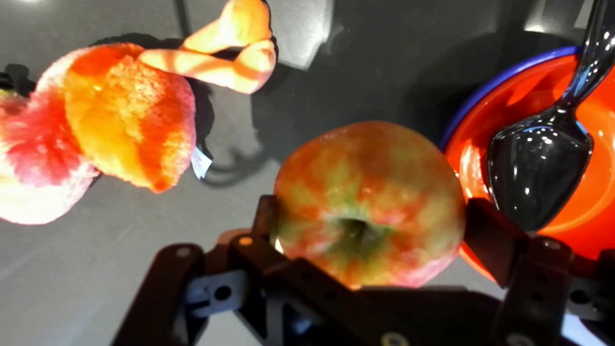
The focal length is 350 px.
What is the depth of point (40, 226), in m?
0.320
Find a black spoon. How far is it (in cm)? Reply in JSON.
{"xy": [539, 154], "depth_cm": 19.8}
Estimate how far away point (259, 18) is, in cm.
20.8
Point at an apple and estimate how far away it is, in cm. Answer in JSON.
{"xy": [368, 192], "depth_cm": 13.4}
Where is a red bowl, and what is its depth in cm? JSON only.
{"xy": [528, 92], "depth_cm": 19.9}
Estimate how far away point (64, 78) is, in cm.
19.5
